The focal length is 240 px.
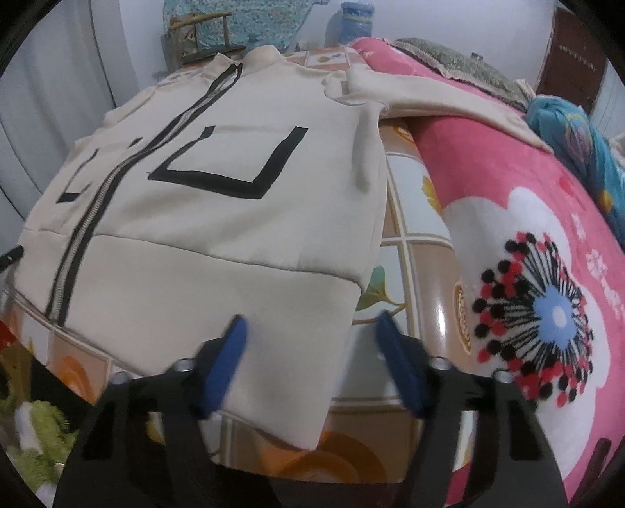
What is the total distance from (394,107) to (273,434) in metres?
0.30

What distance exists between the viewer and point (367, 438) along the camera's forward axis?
0.299 ft

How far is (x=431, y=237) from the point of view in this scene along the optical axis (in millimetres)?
149

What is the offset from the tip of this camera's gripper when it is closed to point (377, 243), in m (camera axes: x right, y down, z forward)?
(0.039, -0.045, 0.011)

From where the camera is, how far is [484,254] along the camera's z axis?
0.14 m

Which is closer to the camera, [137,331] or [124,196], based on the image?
[137,331]

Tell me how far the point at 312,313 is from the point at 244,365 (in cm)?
4.5

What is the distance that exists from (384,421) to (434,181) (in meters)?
0.20

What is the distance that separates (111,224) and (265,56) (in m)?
0.42

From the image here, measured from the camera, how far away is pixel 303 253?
13.6 cm

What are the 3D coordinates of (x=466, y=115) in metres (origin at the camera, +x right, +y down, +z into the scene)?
(0.197, -0.179, 0.214)

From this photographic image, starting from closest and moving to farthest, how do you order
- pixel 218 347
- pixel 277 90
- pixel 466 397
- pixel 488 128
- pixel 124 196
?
1. pixel 466 397
2. pixel 218 347
3. pixel 124 196
4. pixel 488 128
5. pixel 277 90

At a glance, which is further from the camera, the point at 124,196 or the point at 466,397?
the point at 124,196

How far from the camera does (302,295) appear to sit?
0.12 metres

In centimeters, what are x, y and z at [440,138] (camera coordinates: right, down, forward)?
(14.3, -13.1, 21.1)

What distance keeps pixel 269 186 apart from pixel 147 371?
15.5 centimetres

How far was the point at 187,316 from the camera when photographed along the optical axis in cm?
12.6

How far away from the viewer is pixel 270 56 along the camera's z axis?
343 mm

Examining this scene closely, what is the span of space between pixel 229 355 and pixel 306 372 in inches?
1.41

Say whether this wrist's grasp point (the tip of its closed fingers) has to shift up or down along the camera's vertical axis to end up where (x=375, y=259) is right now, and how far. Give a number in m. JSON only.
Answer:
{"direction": "up", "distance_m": 0.036}

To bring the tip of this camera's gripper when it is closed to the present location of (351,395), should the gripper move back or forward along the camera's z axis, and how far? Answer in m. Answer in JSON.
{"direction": "back", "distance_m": 0.025}

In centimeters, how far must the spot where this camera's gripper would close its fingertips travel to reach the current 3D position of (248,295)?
3.8

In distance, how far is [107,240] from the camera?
150mm

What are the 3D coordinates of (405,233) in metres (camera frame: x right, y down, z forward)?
(0.064, -0.017, 0.151)

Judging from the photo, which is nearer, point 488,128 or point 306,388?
point 306,388

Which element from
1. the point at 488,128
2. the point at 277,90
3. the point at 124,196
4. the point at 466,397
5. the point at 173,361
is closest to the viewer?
the point at 466,397

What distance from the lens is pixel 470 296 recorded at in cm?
14.2
